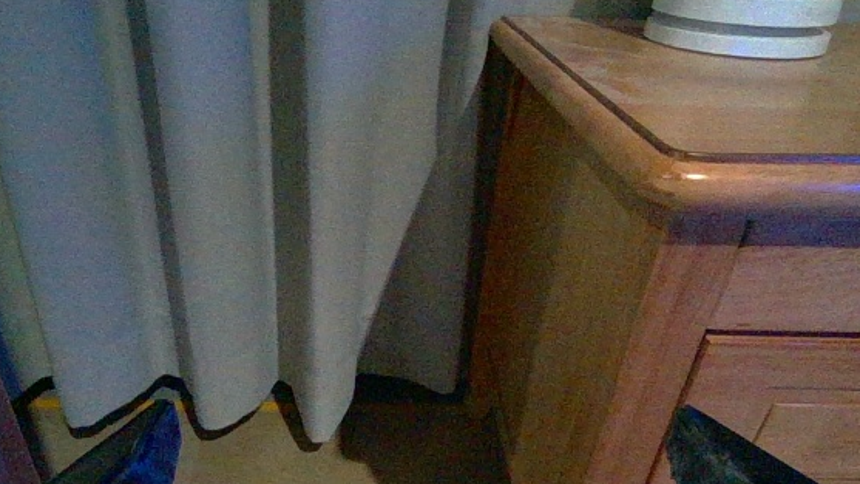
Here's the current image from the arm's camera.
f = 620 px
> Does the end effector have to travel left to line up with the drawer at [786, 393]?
No
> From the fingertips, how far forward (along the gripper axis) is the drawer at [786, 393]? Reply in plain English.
Around 0.184 m forward.
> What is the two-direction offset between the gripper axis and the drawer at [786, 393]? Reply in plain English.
It's 0.220 m right and 0.141 m down.
